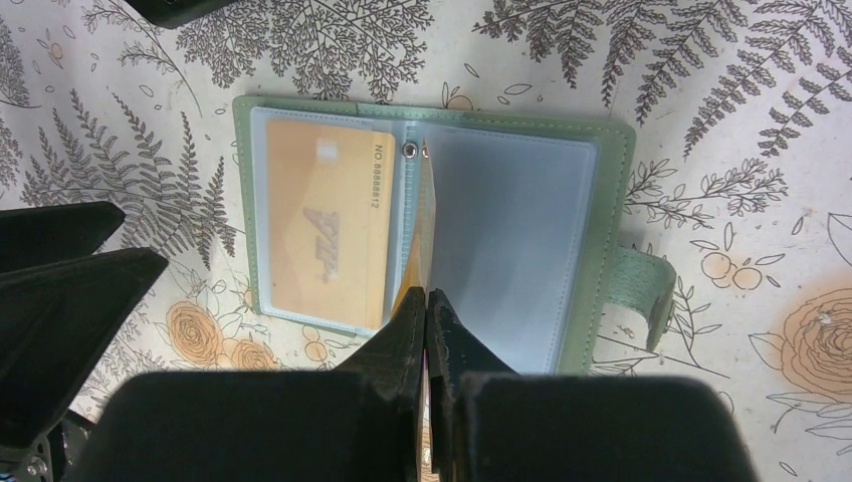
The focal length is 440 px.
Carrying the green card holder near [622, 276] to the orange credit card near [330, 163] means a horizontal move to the left in the frame.
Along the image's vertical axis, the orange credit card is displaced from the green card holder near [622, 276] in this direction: up.
